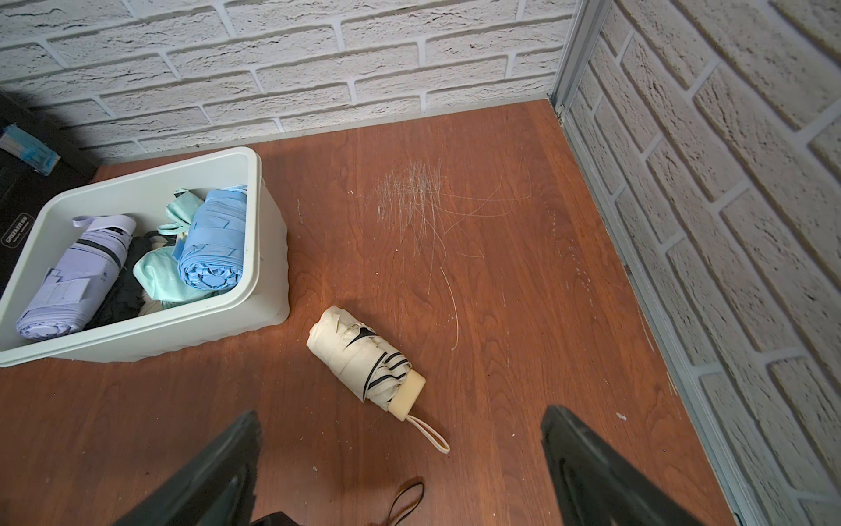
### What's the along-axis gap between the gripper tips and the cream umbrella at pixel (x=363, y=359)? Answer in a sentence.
The fingertips would draw even with the cream umbrella at pixel (x=363, y=359) after a forward move of 20.3cm.

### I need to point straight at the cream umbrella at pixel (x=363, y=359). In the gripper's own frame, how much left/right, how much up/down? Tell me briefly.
You'd move 5.6cm left and 17.0cm down.

